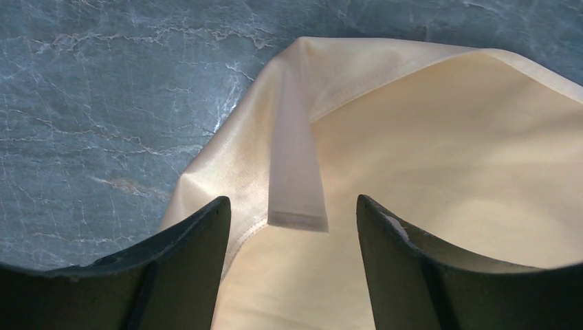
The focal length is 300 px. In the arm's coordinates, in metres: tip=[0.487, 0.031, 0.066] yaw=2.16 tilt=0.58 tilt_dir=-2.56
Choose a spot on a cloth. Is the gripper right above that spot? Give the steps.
Cloth: pixel (432, 126)
Spot straight below the gripper: (292, 203)
Gap right in the image ≈ 0.089 m
Gap up in the image ≈ 0.029 m
Image right, in the arm's axes = (cos(yaw), sin(yaw)) = (cos(2.16), sin(2.16)) = (-0.556, 0.831)
Image up, in the arm's axes = (-sin(yaw), cos(yaw)) = (-0.831, -0.556)
Move = gap right × image right + gap up × image up = 0.089 × (-0.556, 0.831) + 0.029 × (-0.831, -0.556) = (-0.074, 0.058) m
Target = tip + move = (0.487, 0.031) + (-0.074, 0.058) = (0.413, 0.089) m
Length of the move = √((-0.074)² + 0.058²) = 0.094 m
Lined up (within 0.02 m)? 0.094 ≥ 0.02, so no
